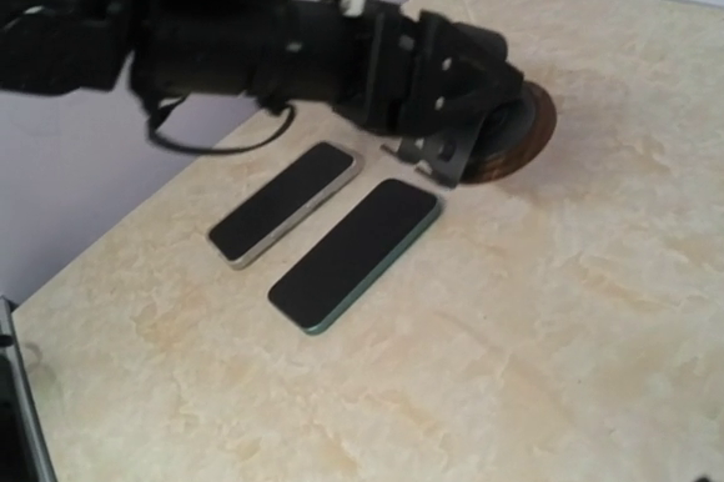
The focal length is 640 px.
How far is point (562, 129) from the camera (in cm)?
51.6
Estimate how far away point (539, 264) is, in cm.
42.3
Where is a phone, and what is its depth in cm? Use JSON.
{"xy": [383, 225], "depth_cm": 49.8}
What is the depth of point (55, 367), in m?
0.540
